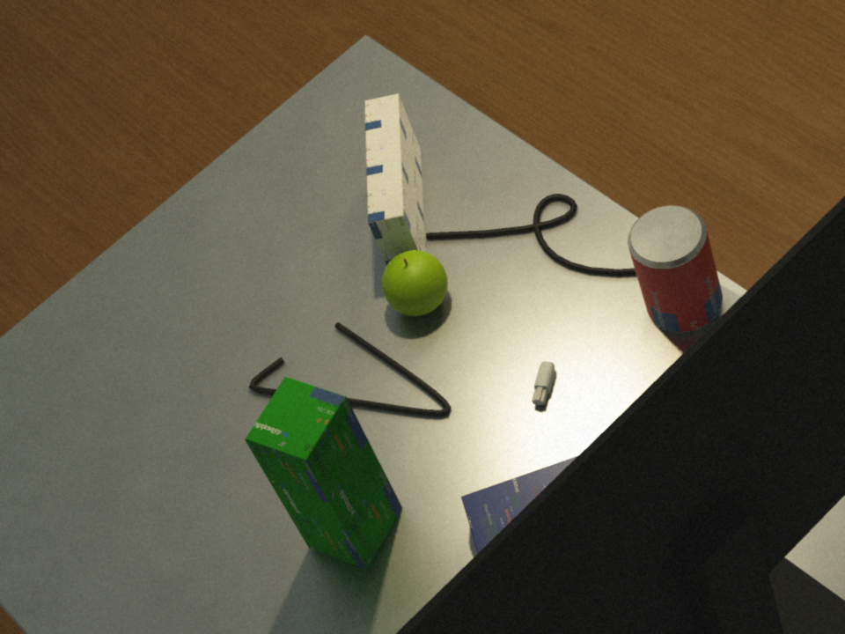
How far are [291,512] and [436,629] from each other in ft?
1.817

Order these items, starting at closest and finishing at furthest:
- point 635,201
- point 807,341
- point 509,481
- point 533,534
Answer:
point 533,534 < point 807,341 < point 509,481 < point 635,201

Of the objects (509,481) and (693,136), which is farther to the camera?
(693,136)

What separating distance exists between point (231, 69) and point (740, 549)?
193.2cm

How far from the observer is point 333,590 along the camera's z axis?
193.4 cm

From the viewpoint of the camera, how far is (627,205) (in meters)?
2.952

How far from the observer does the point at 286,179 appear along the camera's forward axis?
89.02 inches

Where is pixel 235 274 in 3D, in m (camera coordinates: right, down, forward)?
(-0.197, -0.045, 2.198)

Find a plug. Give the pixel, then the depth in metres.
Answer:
(543, 382), 1.996 metres

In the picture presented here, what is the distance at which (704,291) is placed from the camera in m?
1.964

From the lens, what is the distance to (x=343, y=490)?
186.3 centimetres

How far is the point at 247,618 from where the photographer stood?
6.366 ft

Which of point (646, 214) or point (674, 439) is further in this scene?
point (646, 214)

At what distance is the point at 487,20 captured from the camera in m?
3.244

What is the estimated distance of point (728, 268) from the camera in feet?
9.321

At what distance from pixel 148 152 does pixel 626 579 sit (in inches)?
74.42

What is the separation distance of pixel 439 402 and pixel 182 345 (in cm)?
30.0

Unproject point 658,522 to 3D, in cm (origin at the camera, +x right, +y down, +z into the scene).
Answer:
(17.1, 14.8, 151.1)
